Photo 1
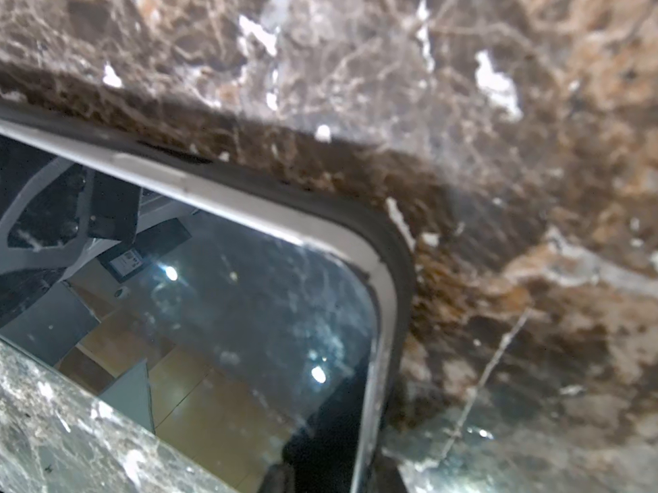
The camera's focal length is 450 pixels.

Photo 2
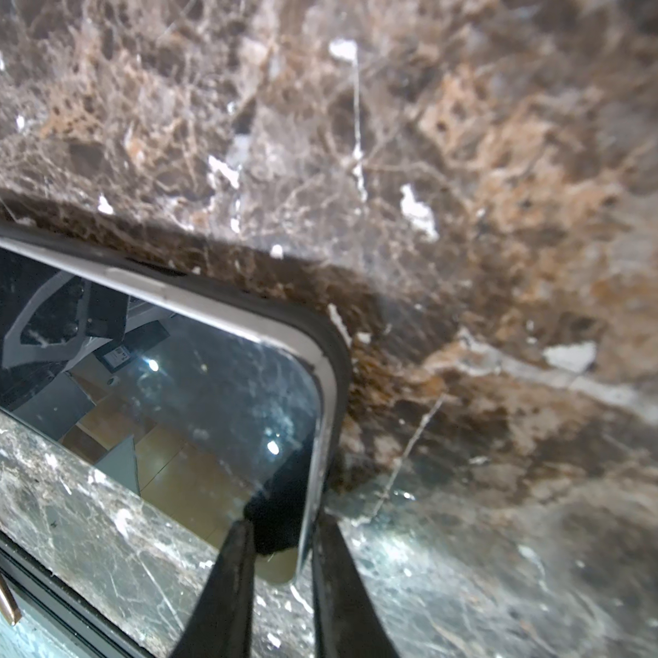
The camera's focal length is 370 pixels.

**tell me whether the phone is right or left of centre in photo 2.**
left

